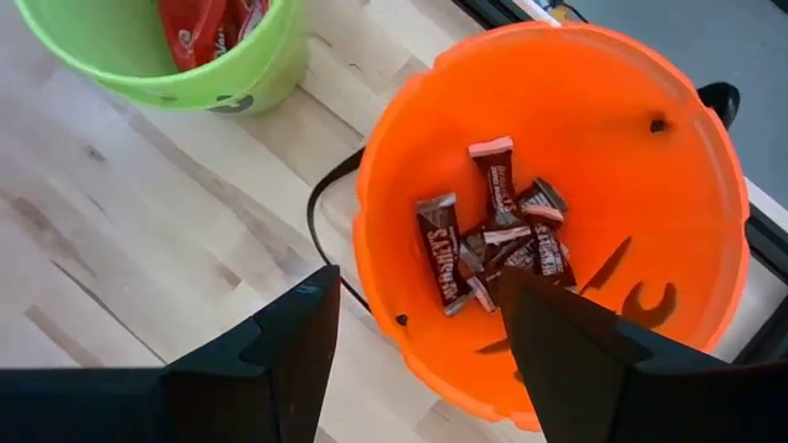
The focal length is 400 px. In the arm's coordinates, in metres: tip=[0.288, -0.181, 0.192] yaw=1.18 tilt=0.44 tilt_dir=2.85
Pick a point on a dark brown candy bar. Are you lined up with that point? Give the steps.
Dark brown candy bar: at (507, 228)
Going straight down, the gripper lands at: (419, 265)
Error right in the image ≈ 0.062 m
Error up in the image ≈ 0.027 m
Image right, in the arm's axes = (cos(yaw), sin(yaw)) = (cos(1.18), sin(1.18)) = (0.381, 0.925)
Image up, in the arm's axes = (-sin(yaw), cos(yaw)) = (-0.925, 0.381)
Move = error right × image right + error up × image up = 0.062 × (0.381, 0.925) + 0.027 × (-0.925, 0.381) = (-0.001, 0.068) m
New position = tip + move = (0.288, -0.181) + (-0.001, 0.068) = (0.287, -0.113) m
Distance to move = √((-0.001)² + 0.068²) = 0.068 m
Lined up (within 0.02 m)? 0.068 ≥ 0.02, so no
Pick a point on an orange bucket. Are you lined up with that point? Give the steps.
Orange bucket: at (568, 87)
Going straight down, the gripper lands at: (419, 265)
Error right in the image ≈ 0.080 m
Error up in the image ≈ 0.098 m
Image right, in the arm's axes = (cos(yaw), sin(yaw)) = (cos(1.18), sin(1.18)) = (0.381, 0.925)
Image up, in the arm's axes = (-sin(yaw), cos(yaw)) = (-0.925, 0.381)
Move = error right × image right + error up × image up = 0.080 × (0.381, 0.925) + 0.098 × (-0.925, 0.381) = (-0.060, 0.111) m
New position = tip + move = (0.288, -0.181) + (-0.060, 0.111) = (0.228, -0.070) m
Distance to move = √((-0.060)² + 0.111²) = 0.126 m
Lined up (within 0.02 m)? 0.126 ≥ 0.02, so no
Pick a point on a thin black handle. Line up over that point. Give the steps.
Thin black handle: at (720, 97)
Going straight down, the gripper lands at: (419, 265)
Error right in the image ≈ 0.215 m
Error up in the image ≈ 0.119 m
Image right, in the arm's axes = (cos(yaw), sin(yaw)) = (cos(1.18), sin(1.18)) = (0.381, 0.925)
Image up, in the arm's axes = (-sin(yaw), cos(yaw)) = (-0.925, 0.381)
Move = error right × image right + error up × image up = 0.215 × (0.381, 0.925) + 0.119 × (-0.925, 0.381) = (-0.028, 0.244) m
New position = tip + move = (0.288, -0.181) + (-0.028, 0.244) = (0.260, 0.063) m
Distance to move = √((-0.028)² + 0.244²) = 0.246 m
Lined up before moving (within 0.02 m)? 0.246 ≥ 0.02, so no
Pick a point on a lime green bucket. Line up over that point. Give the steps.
Lime green bucket: at (102, 35)
Going straight down, the gripper lands at: (419, 265)
Error right in the image ≈ -0.194 m
Error up in the image ≈ 0.142 m
Image right, in the arm's axes = (cos(yaw), sin(yaw)) = (cos(1.18), sin(1.18)) = (0.381, 0.925)
Image up, in the arm's axes = (-sin(yaw), cos(yaw)) = (-0.925, 0.381)
Move = error right × image right + error up × image up = -0.194 × (0.381, 0.925) + 0.142 × (-0.925, 0.381) = (-0.205, -0.125) m
New position = tip + move = (0.288, -0.181) + (-0.205, -0.125) = (0.083, -0.306) m
Distance to move = √((-0.205)² + (-0.125)²) = 0.240 m
Lined up before moving (within 0.02 m)? 0.240 ≥ 0.02, so no
